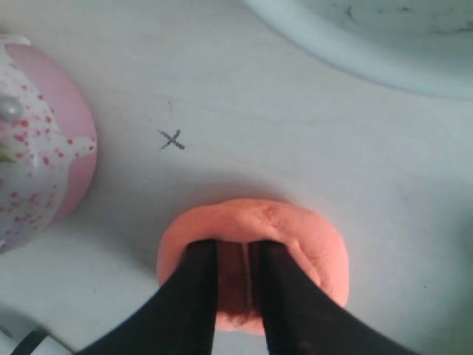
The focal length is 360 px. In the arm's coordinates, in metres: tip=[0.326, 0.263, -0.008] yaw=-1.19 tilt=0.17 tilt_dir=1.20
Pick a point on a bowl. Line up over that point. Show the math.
Bowl: at (427, 57)
Spot straight below the gripper: (240, 265)
Error right in the image ≈ 0.038 m
Error up in the image ≈ 0.066 m
Image right, in the arm's axes = (cos(yaw), sin(yaw)) = (cos(-1.19), sin(-1.19)) = (0.372, -0.928)
Image up, in the arm's axes = (-sin(yaw), cos(yaw)) = (0.928, 0.372)
Move = error right * image right + error up * image up = 0.038 * (0.372, -0.928) + 0.066 * (0.928, 0.372) = (0.075, -0.011) m
Target = tip + move = (0.326, 0.263) + (0.075, -0.011) = (0.401, 0.252) m
Distance to move = sqrt(0.075^2 + (-0.011)^2) = 0.076 m
Already lined up (within 0.02 m)? 0.076 >= 0.02, so no
